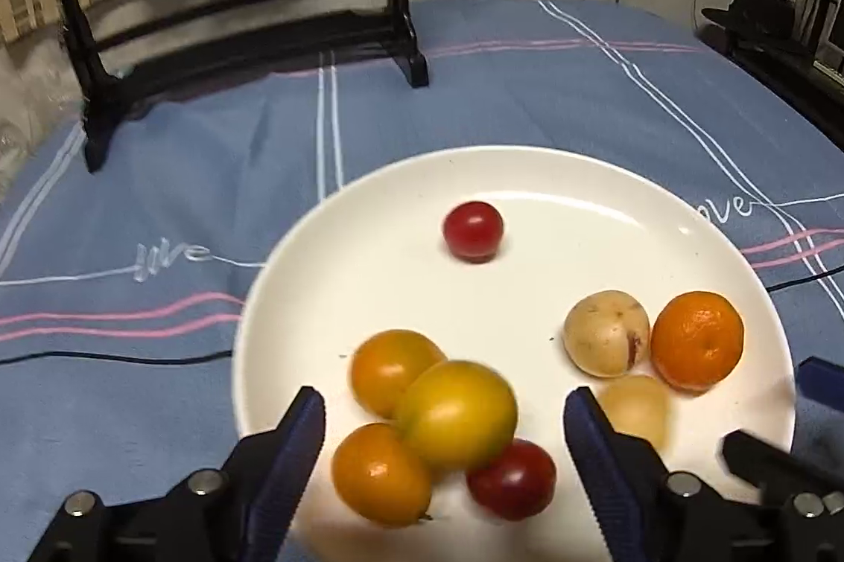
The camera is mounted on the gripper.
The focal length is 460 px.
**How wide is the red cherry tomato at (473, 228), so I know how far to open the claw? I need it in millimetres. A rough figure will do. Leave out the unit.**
31

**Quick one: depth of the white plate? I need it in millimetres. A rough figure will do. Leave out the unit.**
241

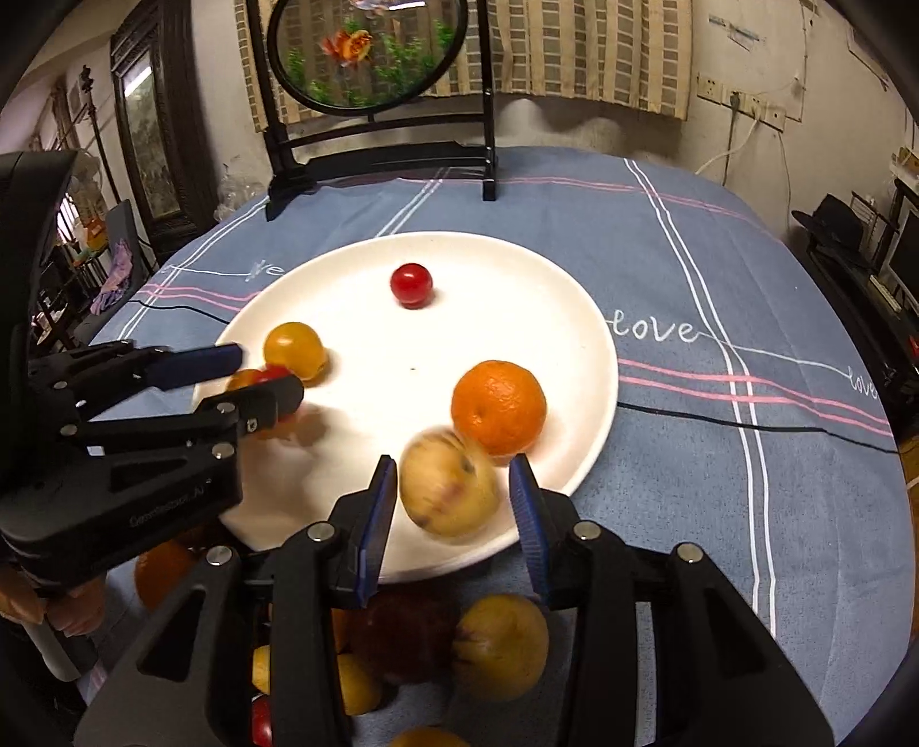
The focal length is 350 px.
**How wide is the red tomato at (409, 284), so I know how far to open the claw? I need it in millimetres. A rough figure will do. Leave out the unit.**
29

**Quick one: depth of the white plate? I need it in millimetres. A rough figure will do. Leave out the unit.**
243

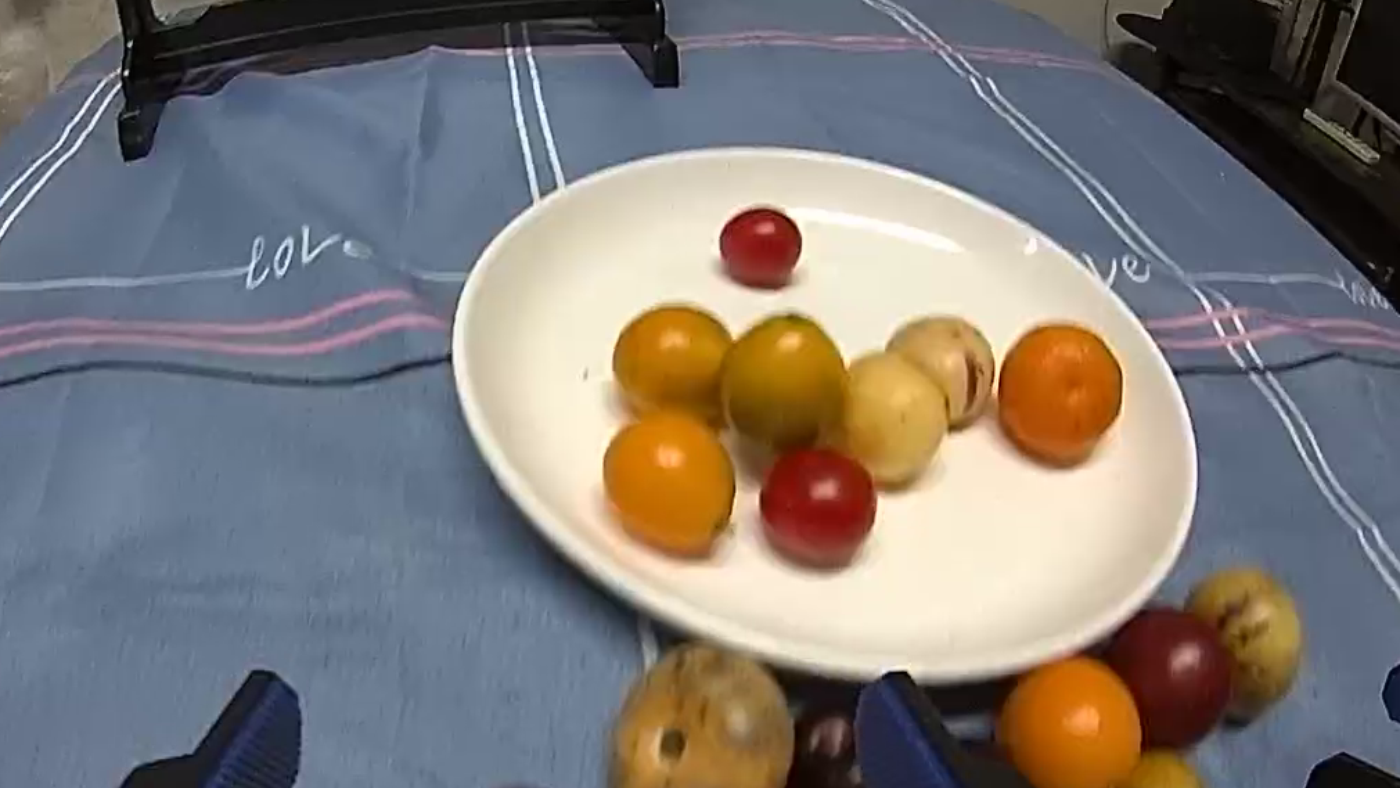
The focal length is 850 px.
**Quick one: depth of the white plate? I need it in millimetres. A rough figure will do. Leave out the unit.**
236

